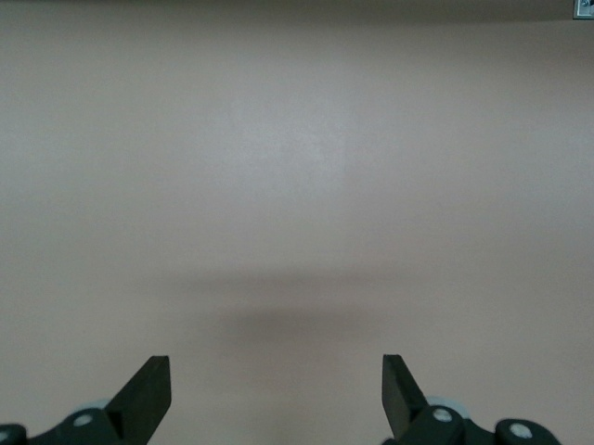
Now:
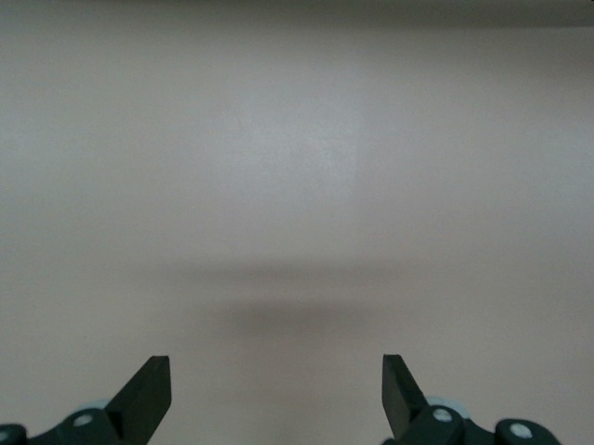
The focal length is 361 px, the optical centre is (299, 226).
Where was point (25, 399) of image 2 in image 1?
[27, 394]
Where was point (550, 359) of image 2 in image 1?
[539, 343]
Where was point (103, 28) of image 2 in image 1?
[97, 31]
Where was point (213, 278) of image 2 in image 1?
[208, 271]
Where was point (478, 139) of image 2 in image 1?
[462, 130]
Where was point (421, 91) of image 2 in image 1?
[406, 85]
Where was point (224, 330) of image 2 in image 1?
[220, 322]
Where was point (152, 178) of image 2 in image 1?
[147, 175]
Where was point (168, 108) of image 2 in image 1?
[161, 107]
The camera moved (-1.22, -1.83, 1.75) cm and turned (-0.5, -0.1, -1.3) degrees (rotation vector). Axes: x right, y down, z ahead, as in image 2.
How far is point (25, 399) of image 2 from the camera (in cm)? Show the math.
In image 1: (27, 394)
Lens distortion: small
Corrected for the turn = (27, 394) rotated by (0.5, 0.1, 1.3) degrees = (25, 384)
Shift in y = 384 − 399 = -15 px
Pixels from centre = 384 − 226 = 158 px
Depth = (focal length × move down − pixels from centre × move ahead) ÷ shift = (361 × (-1.83) − 158 × 1.75) ÷ (-15) = (-660.63 − 276.5) ÷ (-15) = -937.13 ÷ (-15) = 62.5 cm
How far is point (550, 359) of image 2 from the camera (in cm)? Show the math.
In image 1: (539, 343)
Lens distortion: small
Corrected for the turn = (539, 343) rotated by (0.5, 0.1, 1.3) degrees = (537, 345)
Shift in y = 345 − 359 = -14 px
Pixels from centre = 345 − 226 = 119 px
Depth = (focal length × move down − pixels from centre × move ahead) ÷ shift = (361 × (-1.83) − 119 × 1.75) ÷ (-14) = (-660.63 − 208.25) ÷ (-14) = -868.88 ÷ (-14) = 62.1 cm
